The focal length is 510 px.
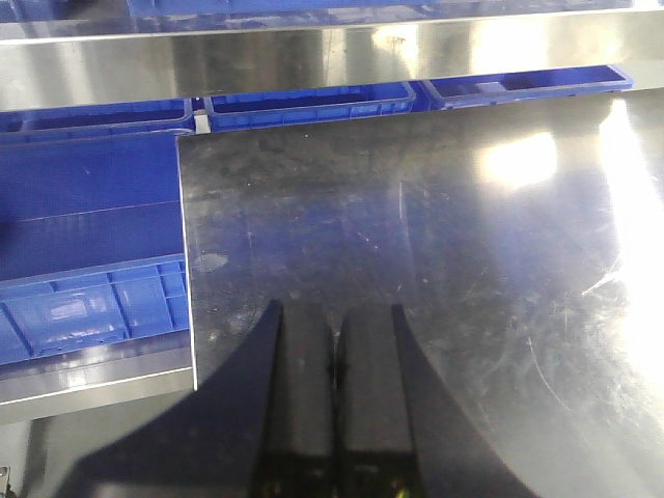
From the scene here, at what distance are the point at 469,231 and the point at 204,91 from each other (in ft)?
0.838

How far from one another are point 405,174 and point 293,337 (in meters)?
0.392

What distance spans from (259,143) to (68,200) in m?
0.647

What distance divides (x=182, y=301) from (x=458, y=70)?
0.488 metres

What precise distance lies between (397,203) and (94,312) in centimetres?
47.6

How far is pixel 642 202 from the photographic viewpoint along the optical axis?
0.475 metres

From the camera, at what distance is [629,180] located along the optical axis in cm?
49.9

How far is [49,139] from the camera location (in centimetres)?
91.7

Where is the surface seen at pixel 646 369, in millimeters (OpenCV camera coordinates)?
(212, 92, 330)

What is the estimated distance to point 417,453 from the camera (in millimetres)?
71

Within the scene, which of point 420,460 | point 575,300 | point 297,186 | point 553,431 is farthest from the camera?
point 297,186

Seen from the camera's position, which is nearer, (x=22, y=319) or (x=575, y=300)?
(x=575, y=300)

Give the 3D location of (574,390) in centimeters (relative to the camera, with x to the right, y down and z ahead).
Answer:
(15.7, 10.0, 31.5)

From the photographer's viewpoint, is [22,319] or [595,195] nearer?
[595,195]

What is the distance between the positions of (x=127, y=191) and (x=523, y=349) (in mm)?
851

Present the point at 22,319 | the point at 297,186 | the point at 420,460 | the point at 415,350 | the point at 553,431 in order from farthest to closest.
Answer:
the point at 22,319 > the point at 297,186 > the point at 553,431 > the point at 415,350 > the point at 420,460

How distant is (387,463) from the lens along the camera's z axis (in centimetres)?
7.4

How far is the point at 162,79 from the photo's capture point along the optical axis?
1.395 ft

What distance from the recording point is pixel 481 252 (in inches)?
16.13

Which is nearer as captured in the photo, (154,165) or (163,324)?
(163,324)

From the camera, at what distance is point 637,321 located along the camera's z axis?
36.2 cm

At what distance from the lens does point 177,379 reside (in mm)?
757

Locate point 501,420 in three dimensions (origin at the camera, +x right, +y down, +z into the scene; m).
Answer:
(0.107, 0.112, 0.299)
